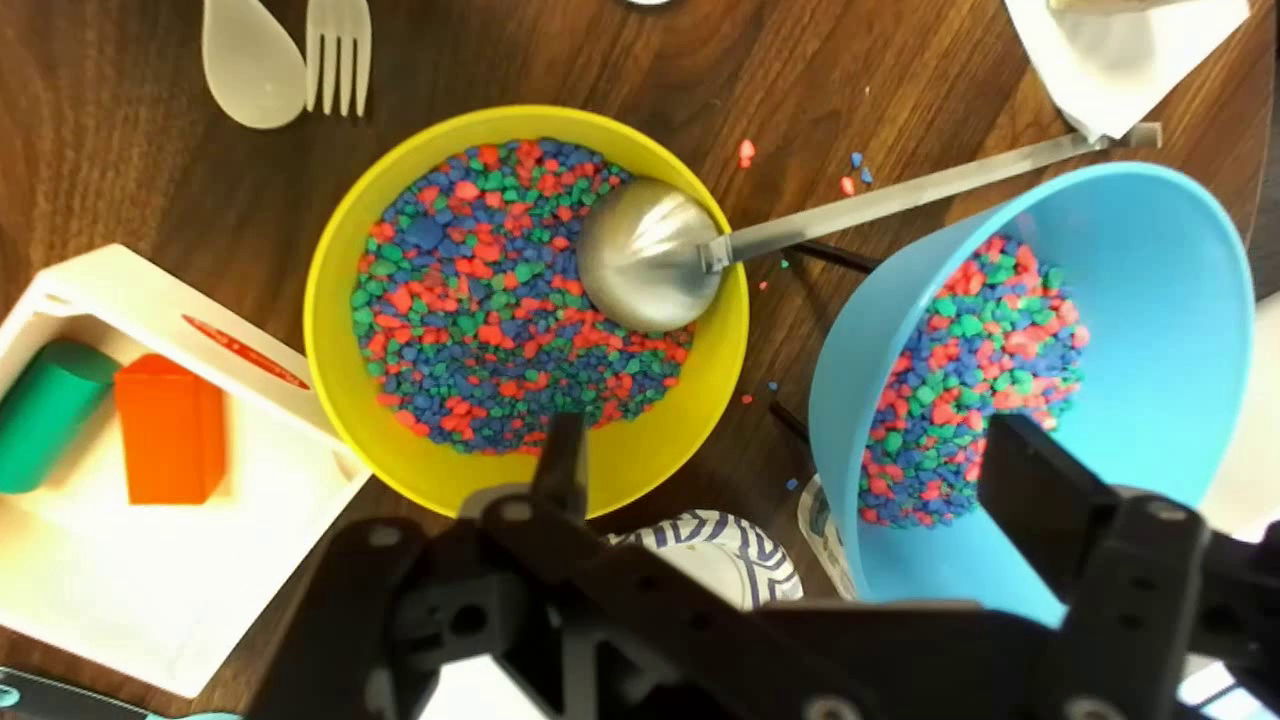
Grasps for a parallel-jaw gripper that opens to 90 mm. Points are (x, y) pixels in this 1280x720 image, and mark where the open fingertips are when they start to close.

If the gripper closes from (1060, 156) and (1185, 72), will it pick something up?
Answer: Yes

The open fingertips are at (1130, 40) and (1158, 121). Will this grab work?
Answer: Yes

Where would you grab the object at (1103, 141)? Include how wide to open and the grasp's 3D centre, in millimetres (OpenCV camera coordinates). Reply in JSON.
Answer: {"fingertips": [[1054, 131], [1189, 103]], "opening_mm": 85, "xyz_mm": [255, -132, 393]}

